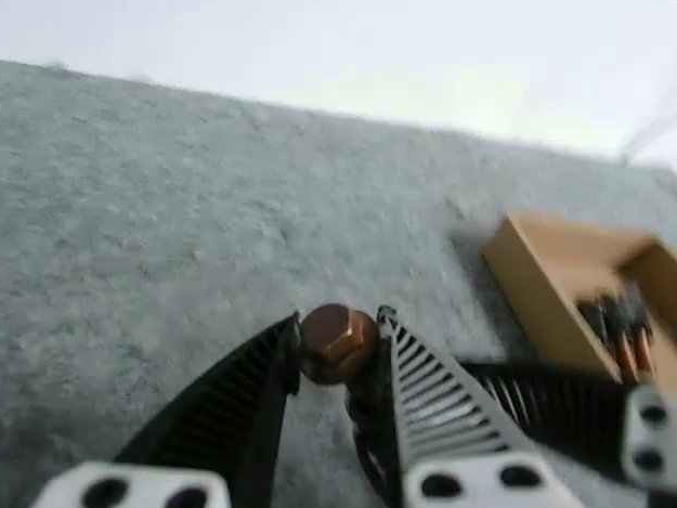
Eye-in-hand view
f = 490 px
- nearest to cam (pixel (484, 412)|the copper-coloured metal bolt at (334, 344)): pixel (484, 412)
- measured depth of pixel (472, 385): 10.0 centimeters
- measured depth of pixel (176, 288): 25.5 centimeters
